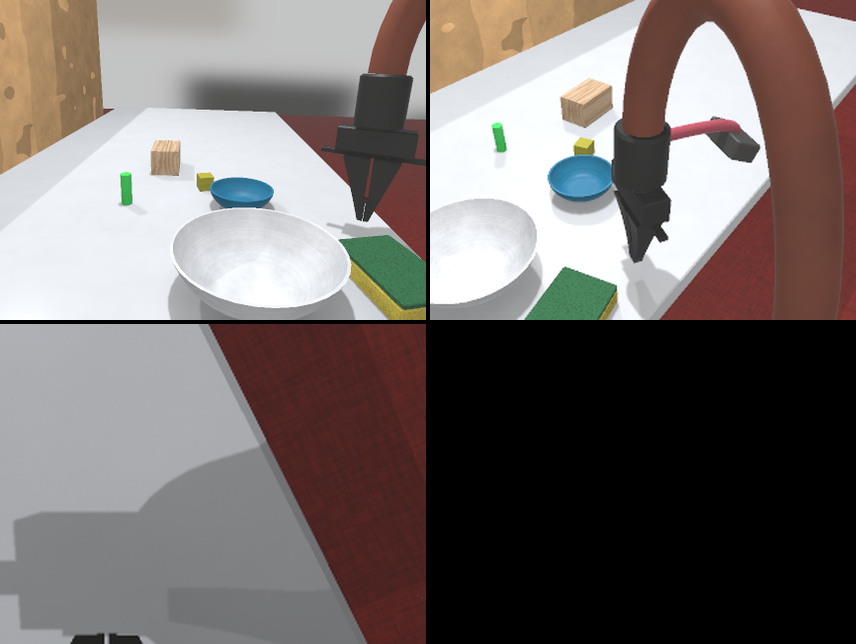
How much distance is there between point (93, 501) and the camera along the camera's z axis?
174 mm

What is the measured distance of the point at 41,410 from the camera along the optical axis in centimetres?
16.0

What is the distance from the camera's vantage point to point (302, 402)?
854mm

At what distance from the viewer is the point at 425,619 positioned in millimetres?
1042

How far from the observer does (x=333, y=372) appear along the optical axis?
84.1 cm
